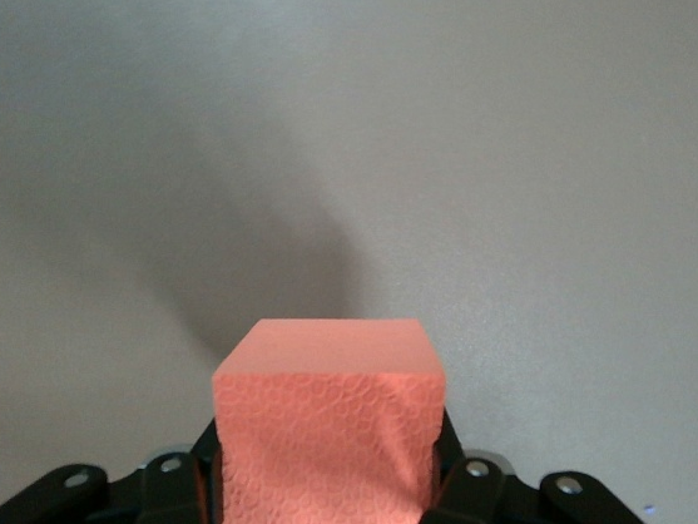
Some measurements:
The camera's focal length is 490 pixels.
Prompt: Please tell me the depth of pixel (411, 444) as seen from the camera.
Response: ~12.3cm

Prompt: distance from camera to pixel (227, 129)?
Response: ~22.3cm

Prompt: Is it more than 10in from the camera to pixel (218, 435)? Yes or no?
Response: no

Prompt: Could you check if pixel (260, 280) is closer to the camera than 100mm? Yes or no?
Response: no

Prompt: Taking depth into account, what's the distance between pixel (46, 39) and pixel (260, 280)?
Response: ~14.2cm

